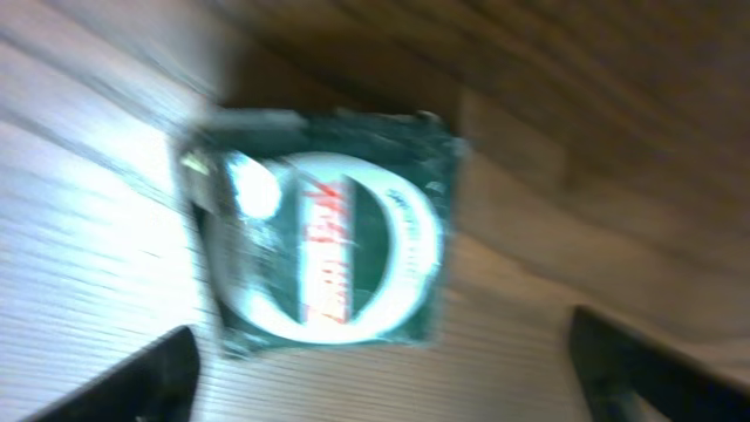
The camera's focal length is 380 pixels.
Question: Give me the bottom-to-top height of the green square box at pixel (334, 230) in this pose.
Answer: about 0.028 m

